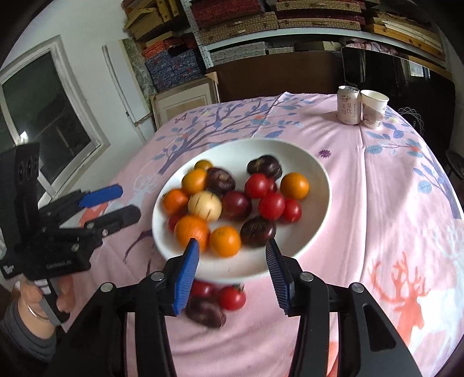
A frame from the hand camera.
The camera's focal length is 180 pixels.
Suppose the robot spins its wrist half a turn around the camera's viewing axis. Would the paper cup then appear right or left of the red tomato near column 257, row 186?

left

If someone behind the camera can't find the pale yellow fruit near column 205, row 204, should I say check to the left or right of the paper cup?

left

Reading the picture upward from its lower edge, which comes last, the red tomato near column 257, row 186 or the paper cup?

the paper cup

Were the photo printed and hung upside down on a wall, which of the paper cup or the red tomato near column 257, row 186 would be seen nearer the ceiling?

the red tomato

